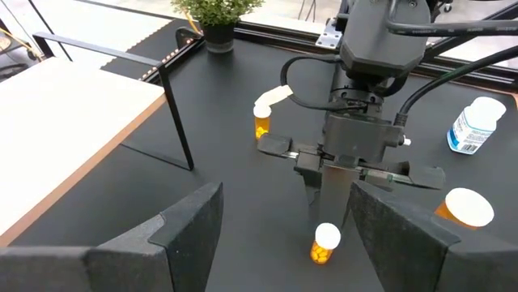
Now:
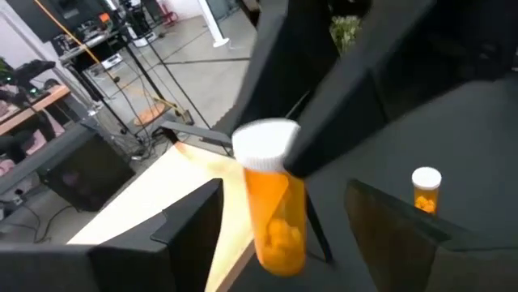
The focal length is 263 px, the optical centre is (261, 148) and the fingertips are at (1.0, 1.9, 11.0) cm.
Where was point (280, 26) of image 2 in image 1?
out of view
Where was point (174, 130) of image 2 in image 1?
[53, 42]
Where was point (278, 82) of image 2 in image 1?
out of view
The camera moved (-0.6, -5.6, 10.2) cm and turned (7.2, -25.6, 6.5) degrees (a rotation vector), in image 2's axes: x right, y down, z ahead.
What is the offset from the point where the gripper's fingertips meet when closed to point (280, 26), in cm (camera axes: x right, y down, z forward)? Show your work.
In image 1: out of view, so can't triangulate
Estimated depth ≈ 10.3 cm
Right of the camera = (x - centre x) · depth / focal length = (280 - 261) · 10.3 / 263 = 0.7 cm
Down from the camera = (y - centre y) · depth / focal length = (26 - 148) · 10.3 / 263 = -4.8 cm
From the fingertips = (right, down, depth) - fingertips = (0.7, -4.8, 10.3) - (1.0, 1.9, 11.0) = (-0.3, -6.7, -0.7) cm
Would the fingertips close on that exact spot? no
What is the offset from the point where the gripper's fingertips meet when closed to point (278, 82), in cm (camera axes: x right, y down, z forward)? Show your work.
In image 1: out of view, so can't triangulate
Estimated depth ≈ 10.8 cm
Right of the camera = (x - centre x) · depth / focal length = (278 - 261) · 10.8 / 263 = 0.7 cm
Down from the camera = (y - centre y) · depth / focal length = (82 - 148) · 10.8 / 263 = -2.7 cm
From the fingertips = (right, down, depth) - fingertips = (0.7, -2.7, 10.8) - (1.0, 1.9, 11.0) = (-0.3, -4.6, -0.2) cm
Would the fingertips close on that exact spot? no
